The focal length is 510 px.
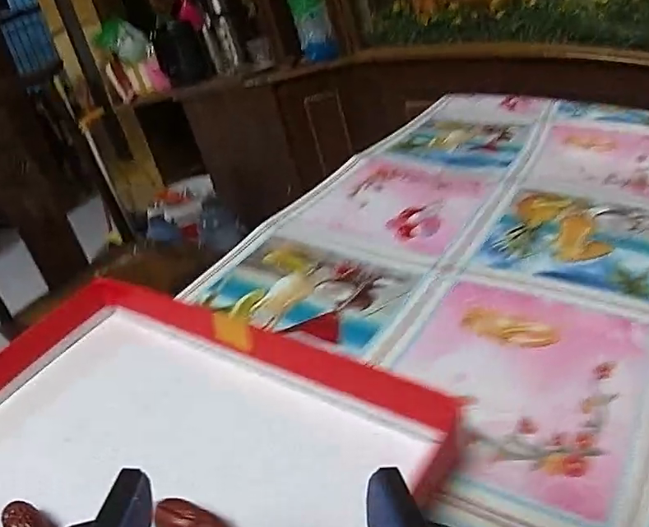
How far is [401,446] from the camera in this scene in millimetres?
189

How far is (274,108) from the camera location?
4.759 feet

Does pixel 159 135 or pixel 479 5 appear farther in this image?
pixel 159 135

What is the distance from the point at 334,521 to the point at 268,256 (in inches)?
8.64

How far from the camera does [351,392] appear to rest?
8.23 inches

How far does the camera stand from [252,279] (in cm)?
33.9

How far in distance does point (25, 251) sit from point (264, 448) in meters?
3.404

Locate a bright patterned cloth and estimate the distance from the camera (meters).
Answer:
[575, 339], 0.240 meters

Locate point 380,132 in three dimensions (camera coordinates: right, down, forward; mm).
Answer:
(173, -396, 1492)

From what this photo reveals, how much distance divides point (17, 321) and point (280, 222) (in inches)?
34.26

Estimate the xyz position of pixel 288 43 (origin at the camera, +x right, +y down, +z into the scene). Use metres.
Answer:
(-0.092, -0.693, 1.485)

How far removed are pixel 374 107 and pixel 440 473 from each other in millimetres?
1393

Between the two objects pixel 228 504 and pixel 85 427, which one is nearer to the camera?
pixel 228 504

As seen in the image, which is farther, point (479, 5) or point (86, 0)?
point (86, 0)

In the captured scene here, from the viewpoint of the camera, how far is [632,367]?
0.702 feet

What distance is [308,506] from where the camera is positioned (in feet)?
0.571

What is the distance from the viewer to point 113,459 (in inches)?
8.30

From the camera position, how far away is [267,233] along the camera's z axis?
387 mm
